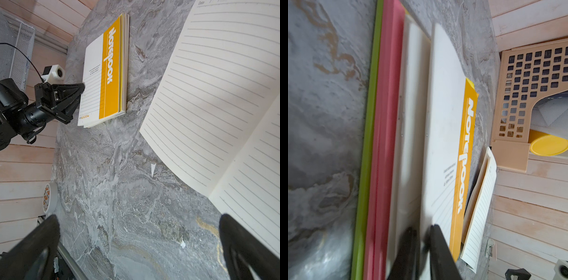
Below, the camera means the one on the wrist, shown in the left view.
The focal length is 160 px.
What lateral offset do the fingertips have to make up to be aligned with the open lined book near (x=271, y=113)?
Right by 0.120 m.
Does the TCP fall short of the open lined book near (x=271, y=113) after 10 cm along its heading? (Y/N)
N.
